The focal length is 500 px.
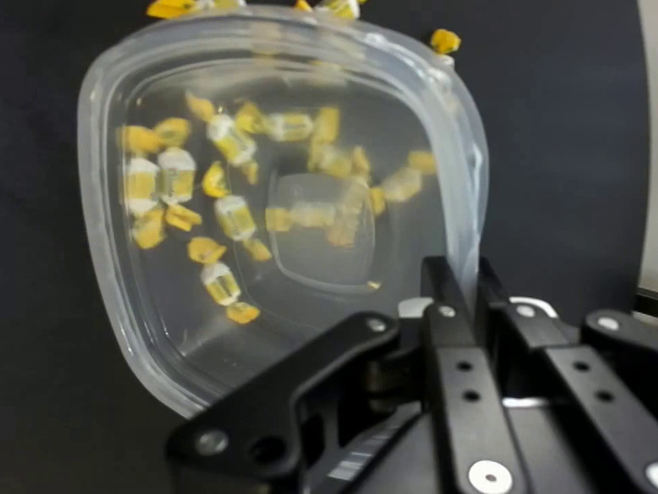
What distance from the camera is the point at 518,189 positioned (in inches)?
15.65

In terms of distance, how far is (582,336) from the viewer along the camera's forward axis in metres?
0.12

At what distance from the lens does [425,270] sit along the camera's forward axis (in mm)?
162

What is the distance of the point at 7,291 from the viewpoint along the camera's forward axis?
0.23 meters

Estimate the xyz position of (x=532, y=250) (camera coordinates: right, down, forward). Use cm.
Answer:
(17.7, 0.3, 42.6)

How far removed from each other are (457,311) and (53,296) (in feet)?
0.65

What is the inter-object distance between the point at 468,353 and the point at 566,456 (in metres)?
0.03

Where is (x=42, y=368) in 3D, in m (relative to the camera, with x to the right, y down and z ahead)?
(-0.135, 0.057, 0.249)

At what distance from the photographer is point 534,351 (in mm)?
104

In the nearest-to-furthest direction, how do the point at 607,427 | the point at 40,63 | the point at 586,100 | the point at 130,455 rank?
the point at 607,427 → the point at 40,63 → the point at 130,455 → the point at 586,100

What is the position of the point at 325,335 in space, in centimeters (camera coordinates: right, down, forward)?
(-0.1, 2.1, 11.7)

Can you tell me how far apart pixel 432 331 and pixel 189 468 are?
0.06 m

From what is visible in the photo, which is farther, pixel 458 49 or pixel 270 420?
pixel 458 49

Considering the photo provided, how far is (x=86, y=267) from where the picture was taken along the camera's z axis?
0.25 metres

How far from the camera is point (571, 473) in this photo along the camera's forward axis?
3.03 inches

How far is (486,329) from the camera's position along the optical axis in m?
0.14

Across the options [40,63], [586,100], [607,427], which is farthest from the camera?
[586,100]

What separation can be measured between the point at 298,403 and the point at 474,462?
36 mm

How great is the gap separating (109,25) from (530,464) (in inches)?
9.23

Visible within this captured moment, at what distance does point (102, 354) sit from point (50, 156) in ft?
0.32

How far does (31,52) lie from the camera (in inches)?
8.48

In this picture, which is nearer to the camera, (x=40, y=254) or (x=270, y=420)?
(x=270, y=420)
